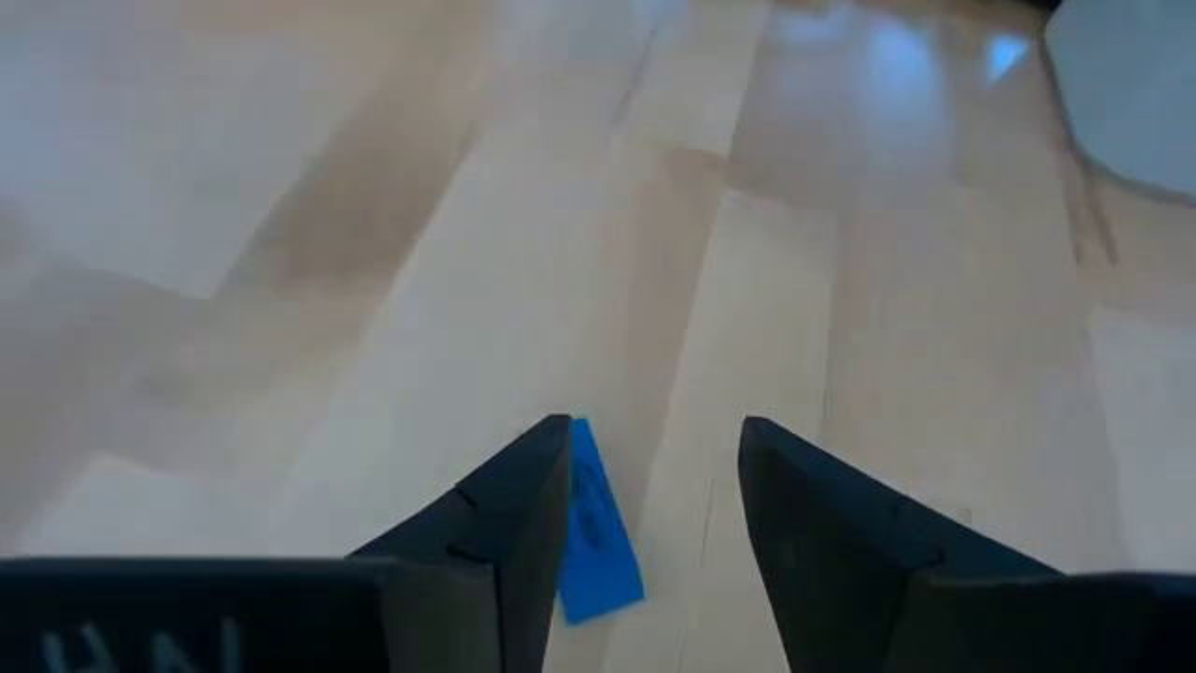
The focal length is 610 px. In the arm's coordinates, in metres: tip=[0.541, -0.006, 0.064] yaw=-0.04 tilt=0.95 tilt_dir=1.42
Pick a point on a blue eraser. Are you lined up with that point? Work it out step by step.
Blue eraser: pixel (600, 586)
Spot straight below the gripper: (612, 537)
Offset right in the picture ≈ -0.003 m
Offset up in the picture ≈ -0.011 m
Picture right, in the arm's axes = (cos(yaw), sin(yaw)) = (cos(-0.04), sin(-0.04)) = (0.999, -0.040)
Picture up, in the arm's axes = (-sin(yaw), cos(yaw)) = (0.040, 0.999)
Move = offset right · picture right + offset up · picture up = -0.003 · (0.999, -0.040) + (-0.011) · (0.040, 0.999) = (-0.003, -0.011) m
New position = tip + move = (0.541, -0.006) + (-0.003, -0.011) = (0.538, -0.017) m
Distance to move = √((-0.003)² + (-0.011)²) = 0.011 m
Lined up (within 0.02 m)? 0.011 < 0.02, so yes
